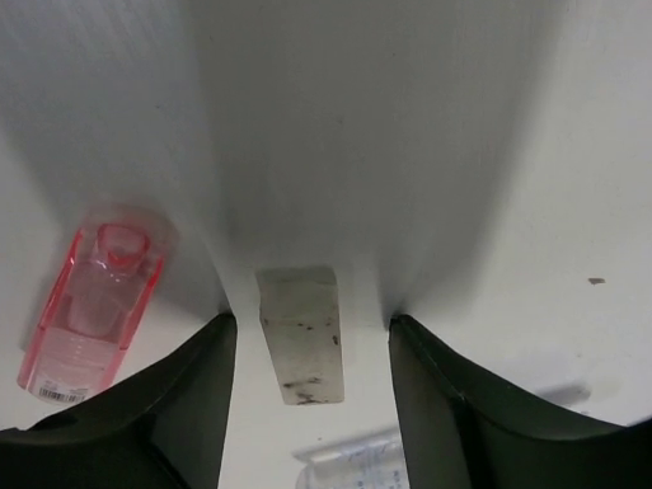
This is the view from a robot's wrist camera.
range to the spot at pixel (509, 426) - 6.5 cm
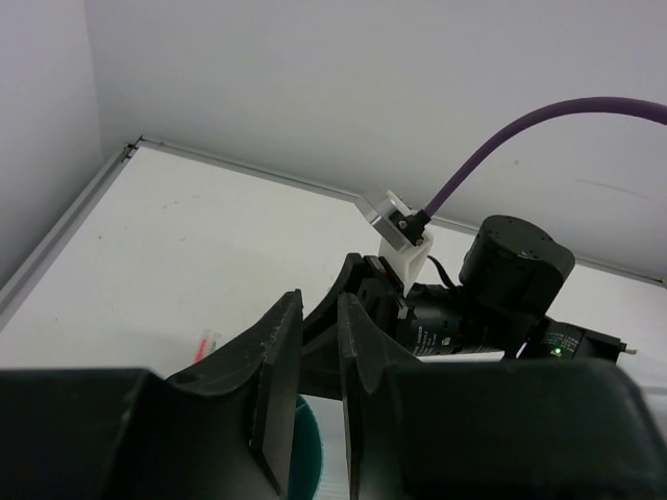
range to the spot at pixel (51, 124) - 59.3 cm
